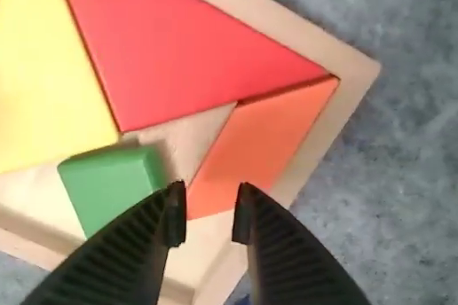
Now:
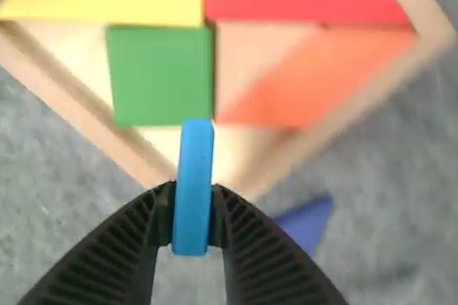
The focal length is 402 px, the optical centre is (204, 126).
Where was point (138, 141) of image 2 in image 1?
hidden
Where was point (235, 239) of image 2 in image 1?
on the gripper
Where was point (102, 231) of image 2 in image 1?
on the gripper
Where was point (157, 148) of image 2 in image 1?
hidden
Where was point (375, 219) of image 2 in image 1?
[381, 262]
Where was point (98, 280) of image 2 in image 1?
on the gripper
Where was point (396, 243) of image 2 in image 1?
[415, 280]
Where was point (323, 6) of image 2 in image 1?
[230, 84]
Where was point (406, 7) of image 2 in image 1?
[313, 57]
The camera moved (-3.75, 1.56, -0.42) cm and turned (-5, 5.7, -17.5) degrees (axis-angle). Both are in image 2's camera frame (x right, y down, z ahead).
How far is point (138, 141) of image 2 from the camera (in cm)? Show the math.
Match in image 1: hidden, so can't triangulate
Estimated depth: about 15.7 cm
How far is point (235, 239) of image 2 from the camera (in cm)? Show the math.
Match in image 1: it moves with the camera, so can't triangulate
Estimated depth: about 10.1 cm
